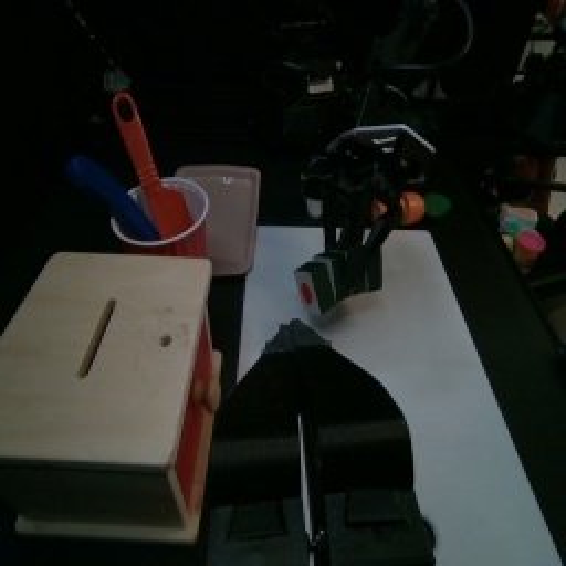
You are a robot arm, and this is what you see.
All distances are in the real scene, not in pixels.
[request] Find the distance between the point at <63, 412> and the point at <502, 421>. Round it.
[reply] 36 cm
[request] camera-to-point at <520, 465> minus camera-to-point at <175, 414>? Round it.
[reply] 10 cm
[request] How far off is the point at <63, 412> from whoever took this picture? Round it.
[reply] 20 cm
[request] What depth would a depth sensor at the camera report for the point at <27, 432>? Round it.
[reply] 19 cm
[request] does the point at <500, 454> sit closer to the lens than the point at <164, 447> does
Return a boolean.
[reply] False
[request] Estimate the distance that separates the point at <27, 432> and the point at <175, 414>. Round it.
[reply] 8 cm
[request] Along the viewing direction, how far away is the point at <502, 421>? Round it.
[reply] 32 cm
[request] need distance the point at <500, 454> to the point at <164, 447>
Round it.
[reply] 29 cm
